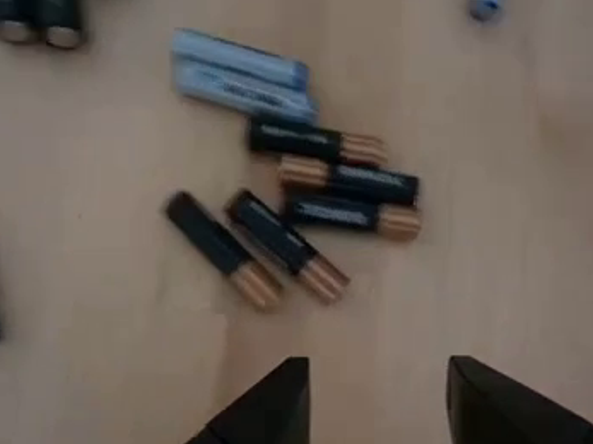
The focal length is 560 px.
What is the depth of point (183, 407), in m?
0.159
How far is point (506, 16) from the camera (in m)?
0.194
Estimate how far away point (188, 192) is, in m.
0.169
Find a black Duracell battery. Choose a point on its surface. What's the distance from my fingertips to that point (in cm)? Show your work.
Where the fingertips would meet: pixel (375, 382), depth ≈ 11.0 cm
Black Duracell battery: pixel (58, 7), depth ≈ 16.3 cm
Forward = object depth − fingertip depth = 16.3 − 11.0 = 5.3 cm
Right of the fingertips ≈ -8.9 cm
Down from the fingertips ≈ -10.2 cm
Distance = √(forward² + right² + down²) = √(5.3² + (-8.9)² + (-10.2)²) = 14.5 cm
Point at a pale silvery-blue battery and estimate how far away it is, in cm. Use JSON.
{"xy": [493, 4], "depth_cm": 18.6}
